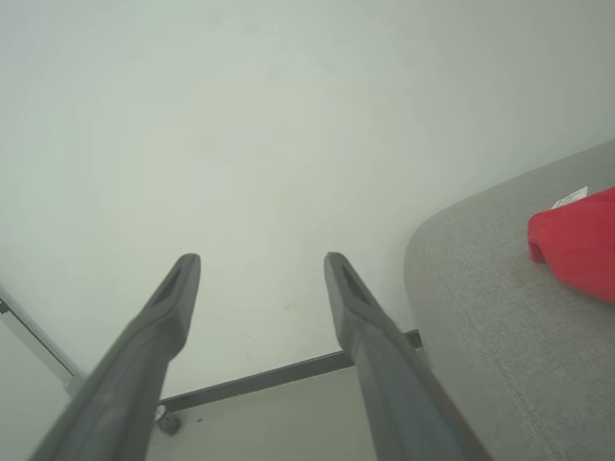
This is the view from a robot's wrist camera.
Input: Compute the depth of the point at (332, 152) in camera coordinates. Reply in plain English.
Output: Relative to the camera, the point at (332, 152) sits at a depth of 0.510 m.
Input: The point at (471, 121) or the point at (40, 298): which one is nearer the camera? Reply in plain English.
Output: Comparing how far the point at (471, 121) and the point at (40, 298) are from the camera, the nearer is the point at (471, 121).
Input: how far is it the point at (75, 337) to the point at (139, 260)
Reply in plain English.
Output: From the point at (75, 337) to the point at (139, 260) it is 0.320 m.
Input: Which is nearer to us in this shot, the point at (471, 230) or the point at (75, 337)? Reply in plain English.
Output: Checking the point at (471, 230) against the point at (75, 337), the one with less depth is the point at (471, 230).
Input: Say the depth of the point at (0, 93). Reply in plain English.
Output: From the lens, the point at (0, 93) is about 0.471 m away.
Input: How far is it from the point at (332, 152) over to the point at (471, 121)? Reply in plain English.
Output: The point at (471, 121) lies at a distance from the point at (332, 152) of about 0.204 m.
